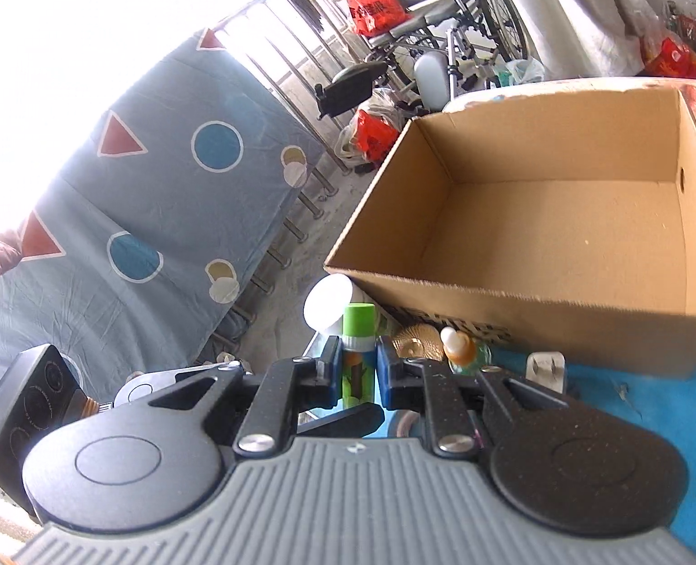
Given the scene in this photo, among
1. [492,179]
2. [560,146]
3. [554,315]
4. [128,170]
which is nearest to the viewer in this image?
[554,315]

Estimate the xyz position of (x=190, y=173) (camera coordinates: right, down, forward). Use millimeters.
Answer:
(-619, -420, 1182)

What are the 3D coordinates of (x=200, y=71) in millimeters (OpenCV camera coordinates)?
(-621, -865, 1113)

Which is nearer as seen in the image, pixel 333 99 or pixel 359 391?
pixel 359 391

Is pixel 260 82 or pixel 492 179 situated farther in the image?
pixel 260 82

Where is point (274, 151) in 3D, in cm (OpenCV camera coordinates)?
(-32.7, -58.0, 140.8)

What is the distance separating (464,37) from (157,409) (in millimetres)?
1371

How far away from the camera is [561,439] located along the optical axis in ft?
0.17

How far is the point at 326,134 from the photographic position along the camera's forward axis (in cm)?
162.8

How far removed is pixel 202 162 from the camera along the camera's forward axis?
1206 mm

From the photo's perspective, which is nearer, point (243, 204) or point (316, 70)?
point (243, 204)

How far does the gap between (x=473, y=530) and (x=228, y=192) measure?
142.0cm

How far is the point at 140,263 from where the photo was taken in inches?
43.24

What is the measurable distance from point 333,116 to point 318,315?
1.03 meters

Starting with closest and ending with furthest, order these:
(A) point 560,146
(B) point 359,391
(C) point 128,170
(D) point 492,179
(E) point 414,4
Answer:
(B) point 359,391 < (A) point 560,146 < (D) point 492,179 < (C) point 128,170 < (E) point 414,4

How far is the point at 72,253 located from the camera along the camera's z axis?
0.93 meters

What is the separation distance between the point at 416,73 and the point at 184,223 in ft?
3.37

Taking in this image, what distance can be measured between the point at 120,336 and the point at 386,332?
1217mm

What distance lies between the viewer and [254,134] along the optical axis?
4.359 feet

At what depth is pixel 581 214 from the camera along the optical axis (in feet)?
0.97

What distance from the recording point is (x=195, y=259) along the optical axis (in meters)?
1.25

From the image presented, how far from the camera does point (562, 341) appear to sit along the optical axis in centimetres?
20.6

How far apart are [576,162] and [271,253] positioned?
4.444 ft
